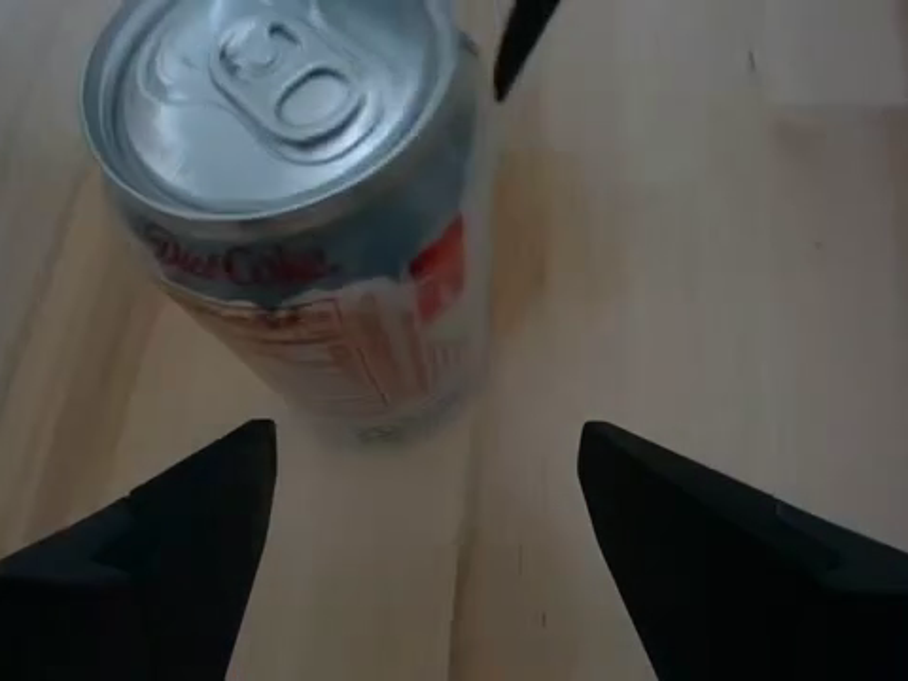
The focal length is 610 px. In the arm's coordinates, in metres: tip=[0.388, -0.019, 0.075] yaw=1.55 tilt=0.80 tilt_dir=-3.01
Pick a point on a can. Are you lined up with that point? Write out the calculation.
Can: at (286, 114)
Going straight down, the gripper lands at: (452, 520)
Error right in the picture ≈ -0.015 m
Error up in the picture ≈ 0.036 m
Picture right, in the arm's axes = (cos(yaw), sin(yaw)) = (cos(1.55), sin(1.55)) = (0.021, 1.000)
Picture up, in the arm's axes = (-sin(yaw), cos(yaw)) = (-1.000, 0.021)
Move = error right × picture right + error up × picture up = -0.015 × (0.021, 1.000) + 0.036 × (-1.000, 0.021) = (-0.036, -0.014) m
Goal = tip + move = (0.388, -0.019) + (-0.036, -0.014) = (0.352, -0.033) m
Distance to move = √((-0.036)² + (-0.014)²) = 0.039 m
Lined up (within 0.02 m)? 0.039 ≥ 0.02, so no
